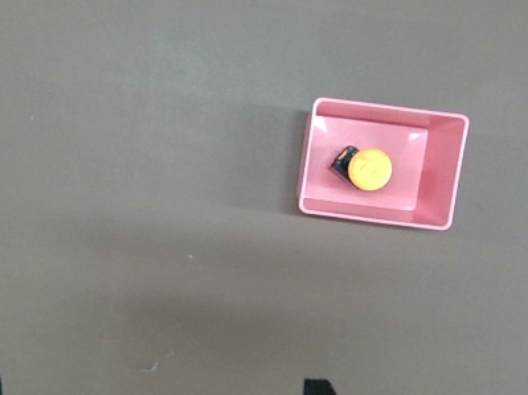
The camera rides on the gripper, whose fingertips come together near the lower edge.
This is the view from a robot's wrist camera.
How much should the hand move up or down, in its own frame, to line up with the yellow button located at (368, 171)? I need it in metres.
You'd move 0.056 m up.
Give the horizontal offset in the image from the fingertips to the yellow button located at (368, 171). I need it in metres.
My estimate is 0.176 m to the right.
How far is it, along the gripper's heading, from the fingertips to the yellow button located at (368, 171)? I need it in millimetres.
311 mm forward.
